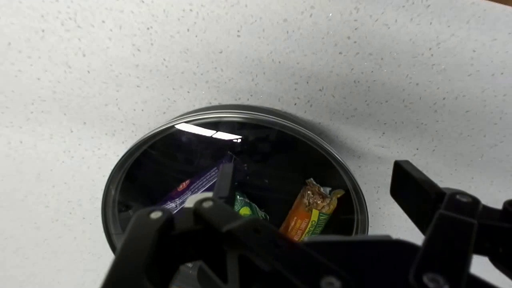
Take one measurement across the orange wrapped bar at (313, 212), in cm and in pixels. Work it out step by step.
True size ~ 4.1 cm
Opposite edges: (295, 202), (327, 220)
Apparent size = sqrt((327 - 295)**2 + (220 - 202)**2) = 37 px
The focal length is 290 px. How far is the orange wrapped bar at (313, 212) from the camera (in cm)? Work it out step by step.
Distance = focal length * true size / apparent size = 290 * 4.1 / 37 = 32.1 cm
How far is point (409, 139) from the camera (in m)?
0.326
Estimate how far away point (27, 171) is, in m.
0.359
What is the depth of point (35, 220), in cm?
39.4
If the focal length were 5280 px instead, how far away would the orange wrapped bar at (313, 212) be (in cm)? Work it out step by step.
Distance = focal length * true size / apparent size = 5280 * 4.1 / 37 = 585.1 cm
